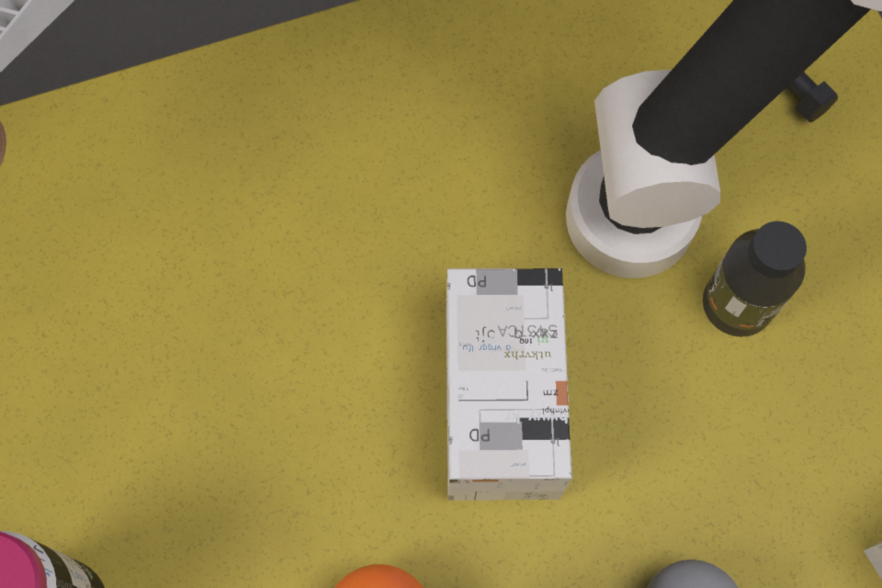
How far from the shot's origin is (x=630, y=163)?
66.4 centimetres

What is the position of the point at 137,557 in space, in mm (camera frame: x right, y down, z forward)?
(-180, 156, 713)

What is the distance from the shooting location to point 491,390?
0.679 metres

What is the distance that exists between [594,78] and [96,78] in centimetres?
34.1

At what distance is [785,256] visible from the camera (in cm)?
67.6

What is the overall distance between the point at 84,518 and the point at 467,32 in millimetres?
409

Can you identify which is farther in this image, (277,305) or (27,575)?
(277,305)

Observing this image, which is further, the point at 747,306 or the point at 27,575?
the point at 747,306

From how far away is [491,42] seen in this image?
83.4 cm

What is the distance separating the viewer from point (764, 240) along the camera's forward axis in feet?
2.229

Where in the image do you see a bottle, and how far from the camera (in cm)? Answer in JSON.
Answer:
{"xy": [755, 278], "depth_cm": 69.1}

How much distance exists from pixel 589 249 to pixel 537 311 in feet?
0.272

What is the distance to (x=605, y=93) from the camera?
68.8cm

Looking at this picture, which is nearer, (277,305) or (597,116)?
(597,116)

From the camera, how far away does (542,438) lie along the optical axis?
67.0cm

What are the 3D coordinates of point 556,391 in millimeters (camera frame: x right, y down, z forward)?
(65, 55, 679)

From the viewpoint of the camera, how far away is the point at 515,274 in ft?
2.307

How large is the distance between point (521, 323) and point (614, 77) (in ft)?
0.735
